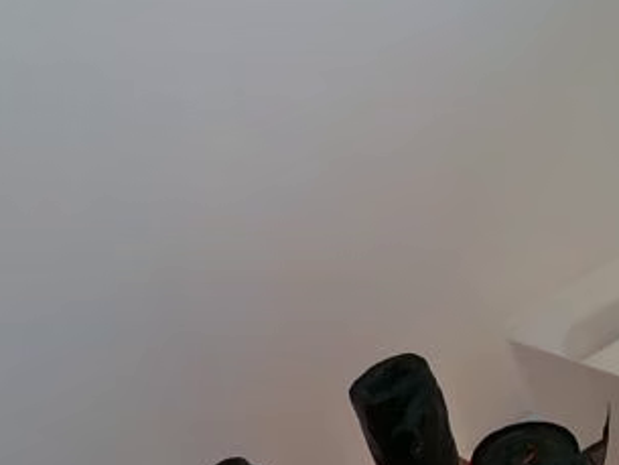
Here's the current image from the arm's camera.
1. Looking at this photo, what's the depth of pixel (498, 191) in centimetres? Reply in plain English.
The depth of pixel (498, 191) is 59.8 cm.
2. As seen in the photo, which lies farther from the camera: pixel (534, 275) or pixel (74, 212)? Reply in plain English.
Seen from the camera, of pixel (534, 275) and pixel (74, 212) the further one is pixel (534, 275).
3. Tell me the distance from the camera to pixel (76, 106). [centimetres] Reply in plain English.
The distance between the lens and pixel (76, 106) is 47.1 cm.
4. I want to know how far pixel (92, 421) is from the camera. [centimetres] Reply in plain English.
Looking through the camera, pixel (92, 421) is about 48.9 cm away.
5. Given 35 cm, is pixel (544, 264) nearer the camera than that?
no
